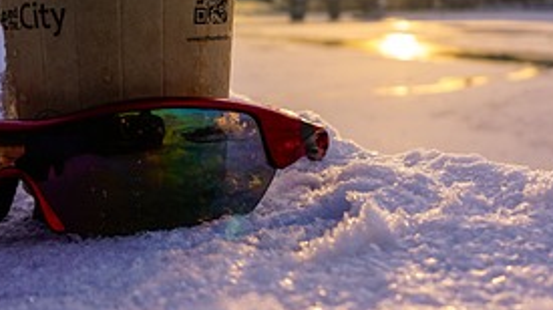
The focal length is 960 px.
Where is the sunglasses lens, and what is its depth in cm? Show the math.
Position in the image: (149, 170)
Edges: (25, 174), (266, 162)
Apparent size = √((266 − 25)² + (174 − 162)²) = 241 px
Physical size ≈ 8.1 cm
Distance from the camera = focal length × physical size / apparent size = 960 × 8.1 / 241 = 32.3 cm
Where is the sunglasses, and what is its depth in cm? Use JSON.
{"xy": [93, 164], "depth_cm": 31.6}
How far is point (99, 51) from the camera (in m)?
0.324
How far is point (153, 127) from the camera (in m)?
0.319
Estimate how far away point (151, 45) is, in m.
0.328
